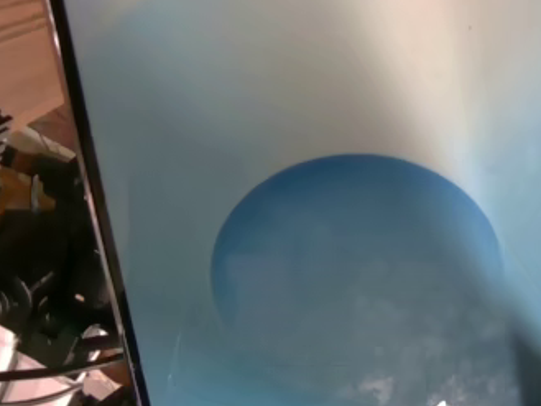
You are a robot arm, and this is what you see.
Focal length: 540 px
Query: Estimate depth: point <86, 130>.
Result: 7 cm
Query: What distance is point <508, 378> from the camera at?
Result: 8 cm
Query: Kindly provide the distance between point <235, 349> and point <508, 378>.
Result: 4 cm
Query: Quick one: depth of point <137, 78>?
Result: 7 cm
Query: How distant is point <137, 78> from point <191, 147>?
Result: 1 cm
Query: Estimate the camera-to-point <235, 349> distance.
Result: 8 cm
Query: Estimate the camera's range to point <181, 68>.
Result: 7 cm
